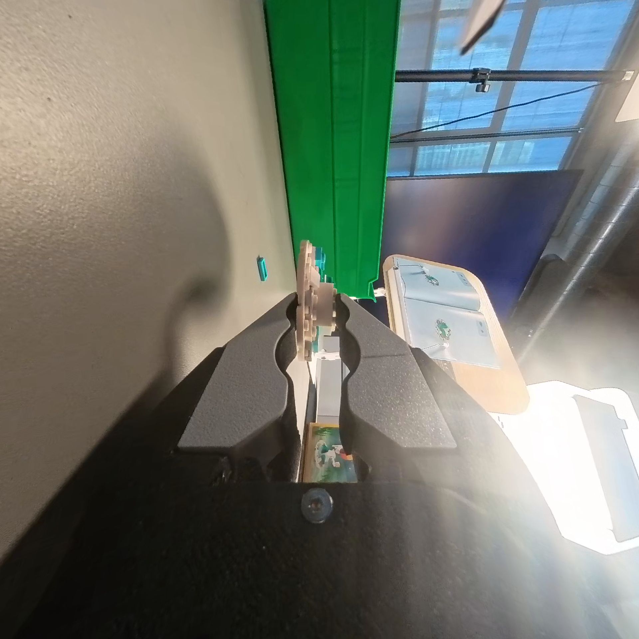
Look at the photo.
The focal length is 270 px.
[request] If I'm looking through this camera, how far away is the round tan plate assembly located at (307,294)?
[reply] Approximately 11.8 cm
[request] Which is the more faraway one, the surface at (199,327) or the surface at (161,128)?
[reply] The surface at (199,327)
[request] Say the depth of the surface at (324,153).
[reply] Approximately 25.6 cm
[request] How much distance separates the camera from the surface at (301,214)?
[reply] Approximately 29.7 cm
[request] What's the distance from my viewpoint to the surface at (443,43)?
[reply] Approximately 200.5 cm
